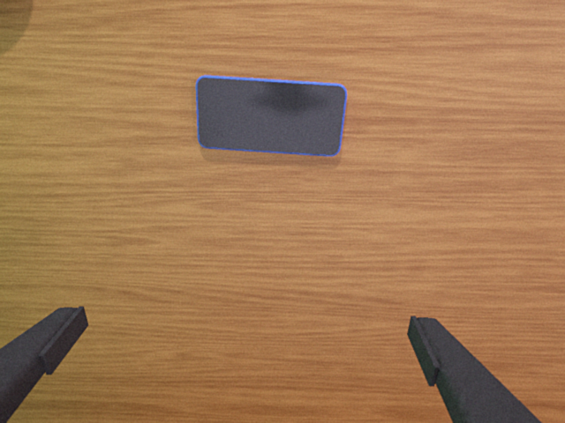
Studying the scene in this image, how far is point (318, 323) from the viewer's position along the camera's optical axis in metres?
0.472

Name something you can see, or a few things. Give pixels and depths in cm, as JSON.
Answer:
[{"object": "phone", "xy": [270, 115], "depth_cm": 36.0}]

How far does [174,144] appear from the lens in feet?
1.260

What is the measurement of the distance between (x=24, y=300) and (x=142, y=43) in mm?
379

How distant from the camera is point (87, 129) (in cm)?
38.1

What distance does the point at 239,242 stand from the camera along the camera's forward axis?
42.8 centimetres

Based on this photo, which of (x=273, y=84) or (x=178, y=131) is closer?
(x=273, y=84)

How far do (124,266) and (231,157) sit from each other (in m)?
0.206

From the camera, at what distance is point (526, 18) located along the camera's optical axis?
326 mm

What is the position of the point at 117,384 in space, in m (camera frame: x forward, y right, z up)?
(0.530, -0.250, -0.263)

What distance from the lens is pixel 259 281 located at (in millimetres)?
449

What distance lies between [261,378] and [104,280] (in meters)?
0.261

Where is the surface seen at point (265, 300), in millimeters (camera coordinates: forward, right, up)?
(461, -23, -118)

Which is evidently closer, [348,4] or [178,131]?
[348,4]

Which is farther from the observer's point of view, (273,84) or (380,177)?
(380,177)

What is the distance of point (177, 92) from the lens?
362mm

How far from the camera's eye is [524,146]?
0.371 meters

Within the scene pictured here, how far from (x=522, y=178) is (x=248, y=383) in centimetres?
45.0
